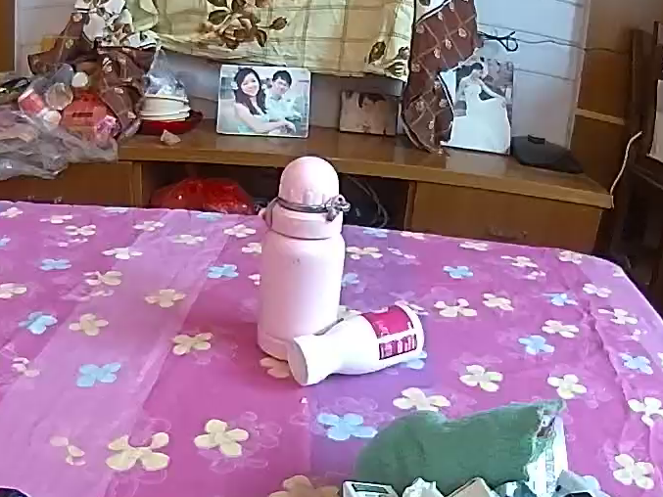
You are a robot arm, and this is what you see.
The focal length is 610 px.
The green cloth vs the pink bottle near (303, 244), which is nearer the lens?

green cloth

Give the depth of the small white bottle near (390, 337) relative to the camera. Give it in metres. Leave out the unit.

0.479

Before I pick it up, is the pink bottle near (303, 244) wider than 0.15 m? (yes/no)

No

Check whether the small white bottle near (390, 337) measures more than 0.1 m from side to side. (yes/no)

No

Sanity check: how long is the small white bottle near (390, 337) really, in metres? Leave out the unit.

0.115

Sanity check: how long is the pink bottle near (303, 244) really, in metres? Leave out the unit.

0.144

